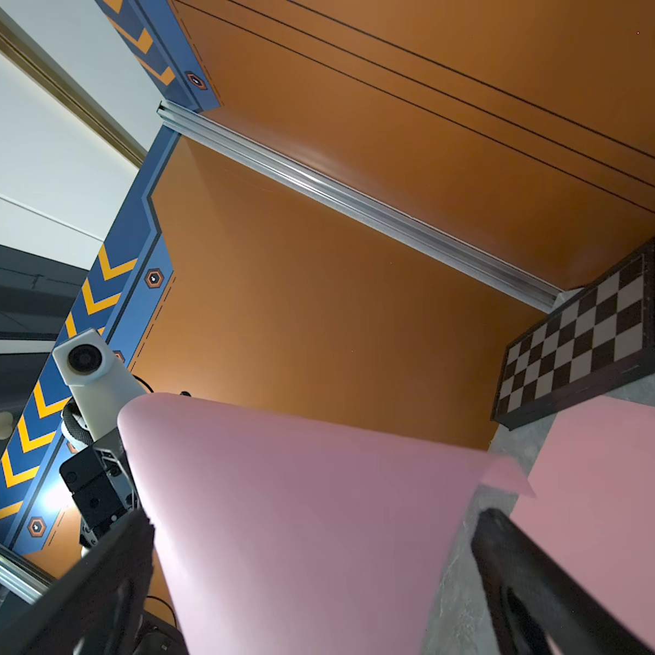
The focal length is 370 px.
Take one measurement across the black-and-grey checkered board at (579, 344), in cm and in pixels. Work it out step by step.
True size ≈ 28.4 cm
Edges: (496, 405), (642, 299)
Size in pixels = √((642 − 496)² + (405 − 299)²) = 180 px
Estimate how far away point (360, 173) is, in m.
0.699
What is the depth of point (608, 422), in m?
0.451
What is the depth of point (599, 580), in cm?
37.1
